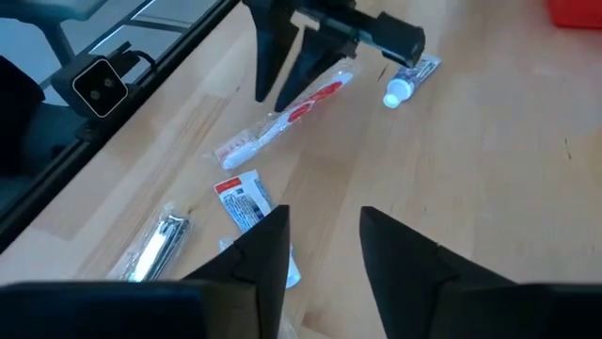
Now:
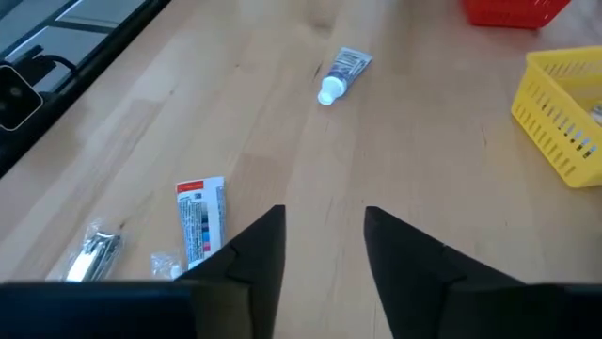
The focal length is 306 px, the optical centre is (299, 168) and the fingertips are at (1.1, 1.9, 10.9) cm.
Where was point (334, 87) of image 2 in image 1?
[400, 89]
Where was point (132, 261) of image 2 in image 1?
[200, 244]
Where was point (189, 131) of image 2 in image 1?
[253, 127]
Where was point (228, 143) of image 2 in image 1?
[290, 142]
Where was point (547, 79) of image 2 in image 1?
out of view
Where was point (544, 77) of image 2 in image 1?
out of view
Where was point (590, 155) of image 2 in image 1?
out of view
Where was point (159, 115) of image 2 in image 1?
[226, 110]
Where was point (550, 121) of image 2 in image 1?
out of view
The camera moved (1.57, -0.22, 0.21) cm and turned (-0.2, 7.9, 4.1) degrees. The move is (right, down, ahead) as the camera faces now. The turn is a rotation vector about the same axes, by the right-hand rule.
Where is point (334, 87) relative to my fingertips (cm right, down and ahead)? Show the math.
Same point in image 1: (400, 89)
Lens distortion: small, but the shift is too small to rely on once the turn is undone
Depth ~ 28.8 cm
Right of the camera = (x - centre x) * depth / focal length = (334 - 299) * 28.8 / 306 = 3.3 cm
Down from the camera = (y - centre y) * depth / focal length = (87 - 168) * 28.8 / 306 = -7.6 cm
Offset = (right, down, depth) - fingertips = (3.3, -7.6, 28.8) - (1.1, 1.9, 10.9) = (2.2, -9.5, 17.9) cm
Between the fingers? no
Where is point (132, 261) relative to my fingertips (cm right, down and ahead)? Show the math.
Same point in image 1: (200, 244)
Lens distortion: small
Without the rotation = (200, 244) rotated by (0.2, -7.9, -4.1) degrees = (157, 256)
Shift in x = 157 - 132 = 25 px
Pixels from centre = 157 - 299 = -142 px
Depth = (focal length * move right - pixels from centre * move ahead) / shift = (306 * 1.57 - (-142) * 0.21) / 25 = (480.42 - (-29.82)) / 25 = 510.24 / 25 = 20.4 cm
Right of the camera = (x - centre x) * depth / focal length = (132 - 299) * 20.4 / 306 = -11.1 cm
Down from the camera = (y - centre y) * depth / focal length = (261 - 168) * 20.4 / 306 = 6.2 cm
Offset = (right, down, depth) - fingertips = (-11.1, 6.2, 20.4) - (1.1, 1.9, 10.9) = (-12.2, 4.3, 9.5) cm
Between the fingers? no
